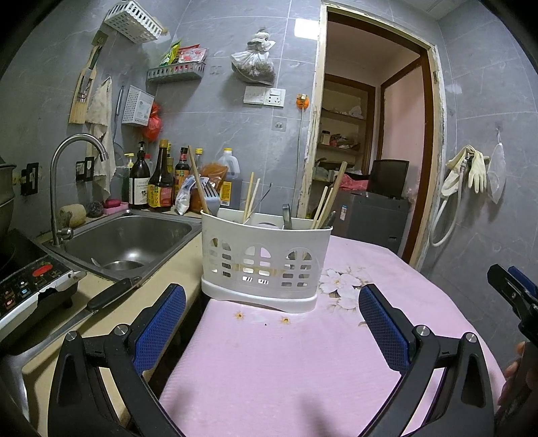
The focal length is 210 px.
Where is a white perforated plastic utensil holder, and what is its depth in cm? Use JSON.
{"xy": [269, 266], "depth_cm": 27.1}
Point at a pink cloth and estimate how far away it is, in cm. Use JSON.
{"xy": [255, 370], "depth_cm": 17.7}
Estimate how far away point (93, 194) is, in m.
0.529
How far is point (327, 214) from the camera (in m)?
0.299
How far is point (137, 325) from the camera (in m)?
0.067
